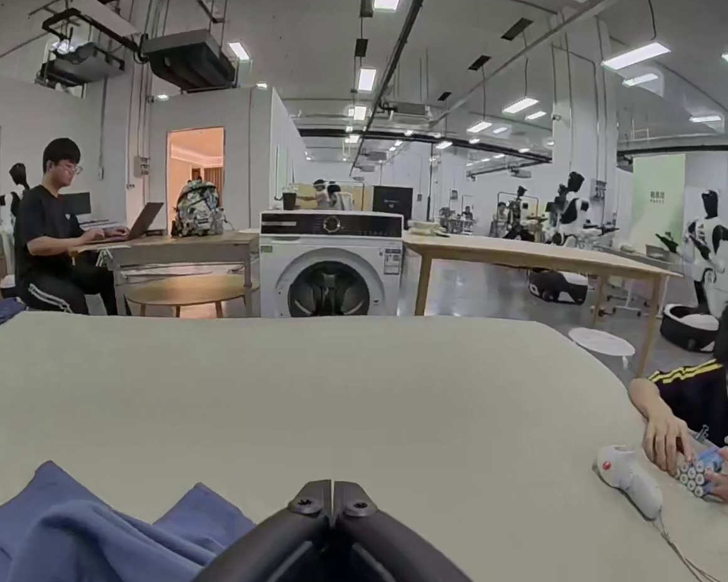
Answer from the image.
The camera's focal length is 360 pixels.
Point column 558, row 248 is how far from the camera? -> About 1.94 meters
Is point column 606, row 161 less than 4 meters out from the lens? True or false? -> False
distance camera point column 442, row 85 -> About 8.17 meters
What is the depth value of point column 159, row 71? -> About 4.36 meters
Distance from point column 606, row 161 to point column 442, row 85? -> About 4.62 meters
